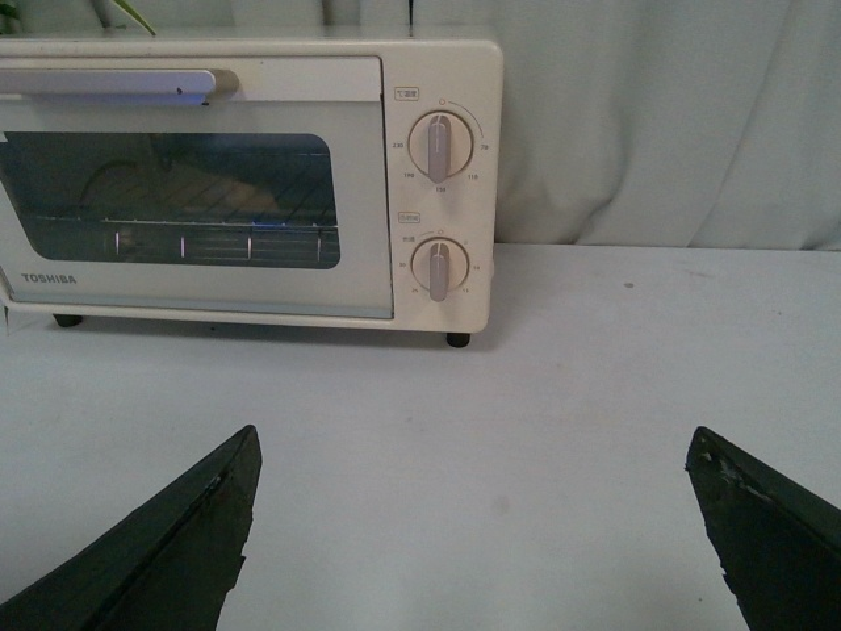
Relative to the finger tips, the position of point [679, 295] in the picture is higher.
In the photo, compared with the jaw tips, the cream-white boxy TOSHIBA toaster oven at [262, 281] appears higher.
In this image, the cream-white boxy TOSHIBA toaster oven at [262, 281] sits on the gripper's left.
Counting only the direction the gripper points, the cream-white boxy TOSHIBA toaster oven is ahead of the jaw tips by 245 mm.
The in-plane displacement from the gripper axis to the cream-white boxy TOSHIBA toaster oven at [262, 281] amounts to 117 mm left and 85 mm down.
